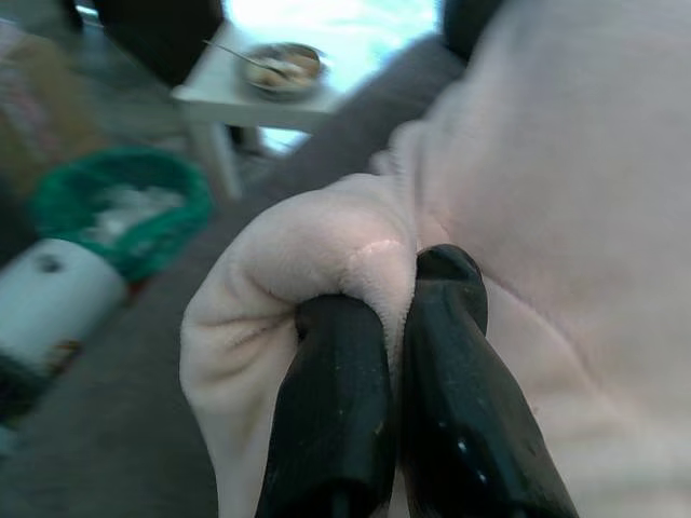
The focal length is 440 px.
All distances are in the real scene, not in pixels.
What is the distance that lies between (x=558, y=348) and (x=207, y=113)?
0.827 m

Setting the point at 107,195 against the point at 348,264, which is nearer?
the point at 348,264

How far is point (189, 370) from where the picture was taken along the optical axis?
3.90 inches

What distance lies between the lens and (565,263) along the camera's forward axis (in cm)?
9.5

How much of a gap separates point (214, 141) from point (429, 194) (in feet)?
2.715

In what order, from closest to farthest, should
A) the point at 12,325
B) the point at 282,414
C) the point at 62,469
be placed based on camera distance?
1. the point at 282,414
2. the point at 62,469
3. the point at 12,325

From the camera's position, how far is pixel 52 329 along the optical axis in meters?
0.400

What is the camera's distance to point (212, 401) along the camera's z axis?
0.097m

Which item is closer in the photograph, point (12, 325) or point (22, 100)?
point (12, 325)

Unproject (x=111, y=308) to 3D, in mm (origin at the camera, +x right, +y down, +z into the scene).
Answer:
(-261, 54, 470)

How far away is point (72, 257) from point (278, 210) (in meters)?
0.436

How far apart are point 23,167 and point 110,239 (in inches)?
8.12

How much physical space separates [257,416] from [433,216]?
0.064m

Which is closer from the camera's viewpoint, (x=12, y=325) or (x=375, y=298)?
(x=375, y=298)

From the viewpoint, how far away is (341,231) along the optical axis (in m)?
0.076

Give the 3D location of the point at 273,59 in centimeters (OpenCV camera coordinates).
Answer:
(-14.7, -37.4, 81.7)

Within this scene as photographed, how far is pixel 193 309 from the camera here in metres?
0.100

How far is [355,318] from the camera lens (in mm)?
71

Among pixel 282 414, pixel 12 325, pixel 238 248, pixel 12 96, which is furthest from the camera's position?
pixel 12 96

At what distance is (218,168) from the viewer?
0.907 m

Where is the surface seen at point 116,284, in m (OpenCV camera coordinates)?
(-0.257, 0.028, 0.472)

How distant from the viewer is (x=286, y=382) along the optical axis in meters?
0.070
